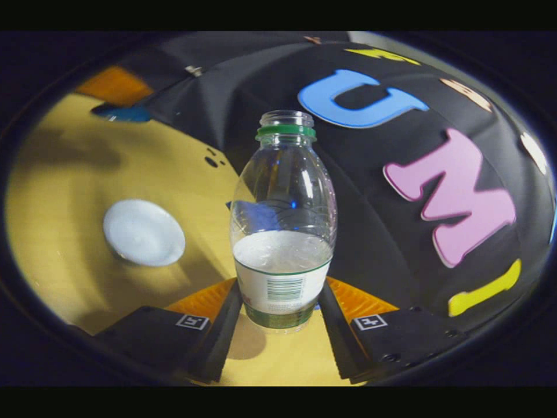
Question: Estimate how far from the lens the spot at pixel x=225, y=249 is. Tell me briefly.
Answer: Roughly 267 millimetres.

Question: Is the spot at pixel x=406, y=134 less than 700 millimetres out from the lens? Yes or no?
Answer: yes

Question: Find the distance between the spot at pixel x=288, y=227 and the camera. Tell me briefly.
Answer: 89 millimetres or so.

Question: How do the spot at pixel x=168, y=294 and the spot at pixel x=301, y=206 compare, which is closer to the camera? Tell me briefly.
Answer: The spot at pixel x=301, y=206 is closer to the camera.

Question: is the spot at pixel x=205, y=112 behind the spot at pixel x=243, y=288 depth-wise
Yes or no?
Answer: yes

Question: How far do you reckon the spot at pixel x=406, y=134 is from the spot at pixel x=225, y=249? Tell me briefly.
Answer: Around 515 millimetres, point to point.

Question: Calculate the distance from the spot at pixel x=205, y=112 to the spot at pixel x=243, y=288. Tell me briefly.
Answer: Best guess: 601 millimetres.

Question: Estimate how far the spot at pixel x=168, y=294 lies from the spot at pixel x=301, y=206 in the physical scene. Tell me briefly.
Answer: About 162 millimetres, straight-line.

